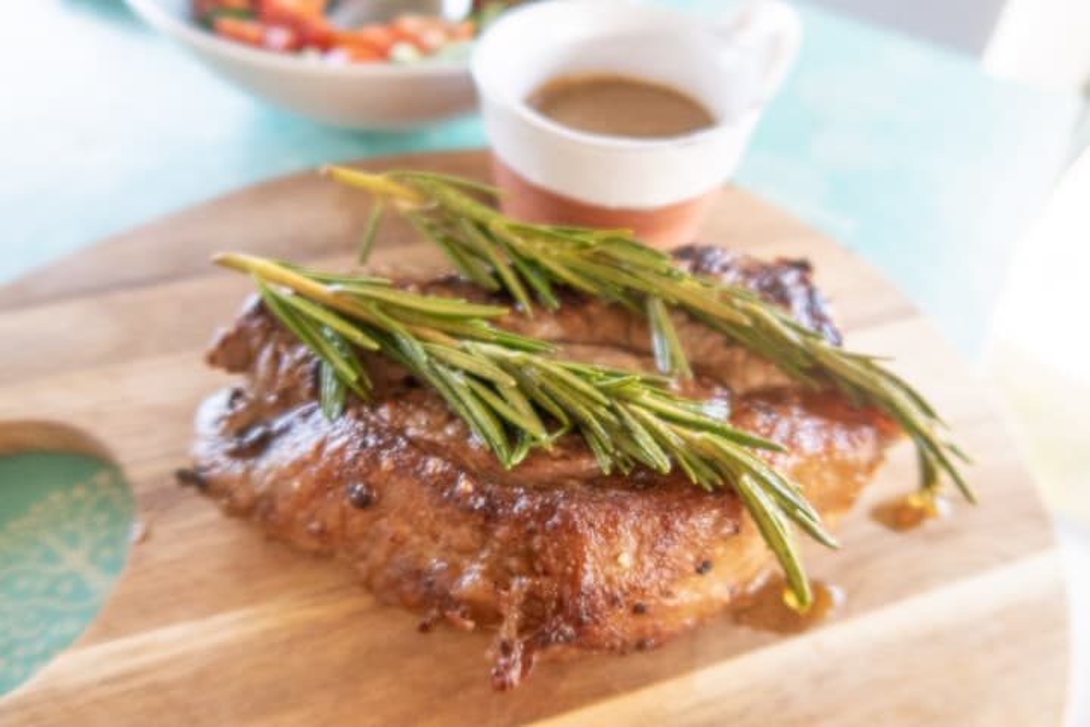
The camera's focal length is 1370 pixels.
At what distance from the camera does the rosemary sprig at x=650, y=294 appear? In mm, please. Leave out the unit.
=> 328
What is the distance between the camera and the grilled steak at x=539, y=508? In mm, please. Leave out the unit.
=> 296
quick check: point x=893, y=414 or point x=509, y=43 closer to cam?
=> point x=893, y=414
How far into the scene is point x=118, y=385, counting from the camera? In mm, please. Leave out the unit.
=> 355
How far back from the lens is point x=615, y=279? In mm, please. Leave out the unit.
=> 330
